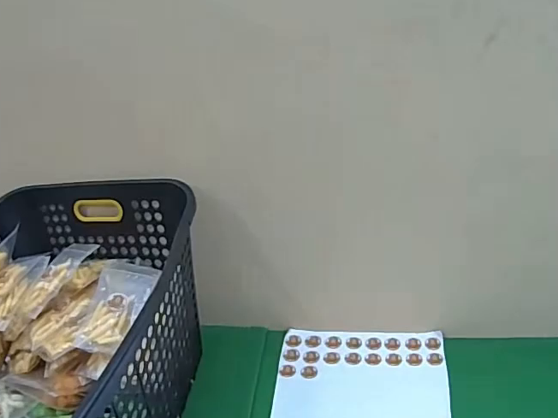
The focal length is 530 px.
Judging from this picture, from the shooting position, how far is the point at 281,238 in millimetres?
941

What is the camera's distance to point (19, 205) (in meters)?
0.91

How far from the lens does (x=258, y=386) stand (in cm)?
92.3

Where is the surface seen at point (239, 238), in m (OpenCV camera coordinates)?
(-0.071, 0.053, 0.953)

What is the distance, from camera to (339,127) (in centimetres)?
82.0

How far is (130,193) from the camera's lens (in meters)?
0.90

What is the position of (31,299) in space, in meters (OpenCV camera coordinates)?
(-0.403, 0.143, 0.778)

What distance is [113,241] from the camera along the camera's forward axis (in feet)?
3.10

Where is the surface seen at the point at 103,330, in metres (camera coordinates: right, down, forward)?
(-0.256, 0.174, 0.720)

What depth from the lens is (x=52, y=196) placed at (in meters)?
0.94

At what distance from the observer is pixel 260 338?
40.39 inches

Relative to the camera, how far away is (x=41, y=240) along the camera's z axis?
3.180 feet
